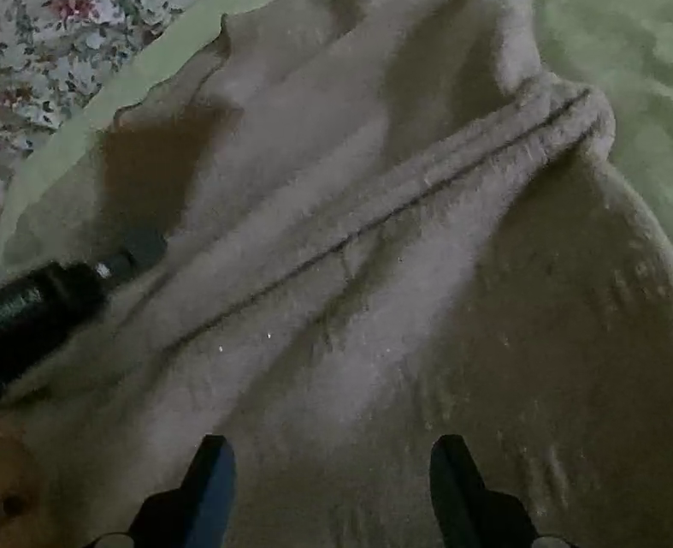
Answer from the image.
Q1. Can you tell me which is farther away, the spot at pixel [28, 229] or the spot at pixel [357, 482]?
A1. spot at pixel [28, 229]

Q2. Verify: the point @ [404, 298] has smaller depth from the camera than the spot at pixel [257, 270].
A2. Yep

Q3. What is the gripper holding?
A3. Nothing, its jaws are empty

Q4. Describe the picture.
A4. A gripper hovers over a rumpled greyish-beige cloth lying on light green fabric, with a dark cylindrical object at the left and floral fabric in the top left corner.

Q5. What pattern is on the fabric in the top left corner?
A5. It has a floral pattern with small flowers and leaves.

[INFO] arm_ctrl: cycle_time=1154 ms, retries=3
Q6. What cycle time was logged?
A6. 1154 ms

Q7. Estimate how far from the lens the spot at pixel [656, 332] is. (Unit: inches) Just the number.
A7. 4.3

